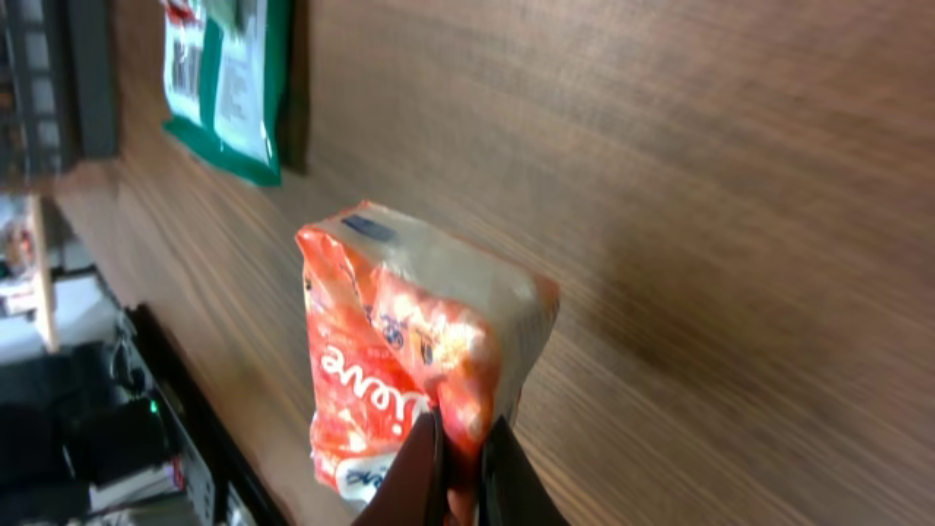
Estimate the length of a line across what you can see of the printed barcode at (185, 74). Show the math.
Physical size: about 2.9 cm
Edge pixels: (184, 94), (188, 45)
Size in pixels = sqrt((188 - 184)^2 + (94 - 45)^2) = 49 px
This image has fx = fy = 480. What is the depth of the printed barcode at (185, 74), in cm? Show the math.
Distance from the camera = focal length * physical size / size in pixels = 480 * 2.9 / 49 = 28.4 cm
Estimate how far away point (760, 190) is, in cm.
11.5
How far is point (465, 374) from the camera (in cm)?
8.3
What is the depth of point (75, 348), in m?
2.243
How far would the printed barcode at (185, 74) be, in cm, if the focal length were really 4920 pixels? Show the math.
Distance from the camera = focal length * physical size / size in pixels = 4920 * 2.9 / 49 = 291.2 cm
